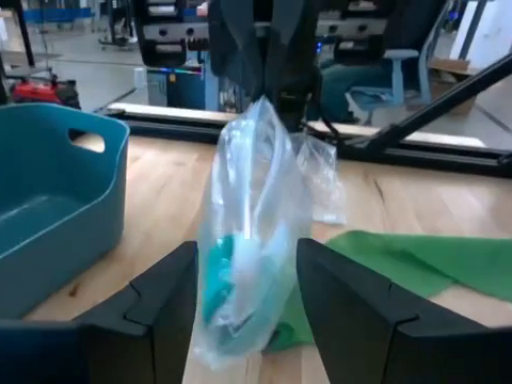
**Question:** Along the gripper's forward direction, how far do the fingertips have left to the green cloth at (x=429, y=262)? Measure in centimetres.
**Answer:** 19.9

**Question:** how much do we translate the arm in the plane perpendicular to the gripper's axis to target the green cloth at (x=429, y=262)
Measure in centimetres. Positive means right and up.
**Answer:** 20.3, -12.3

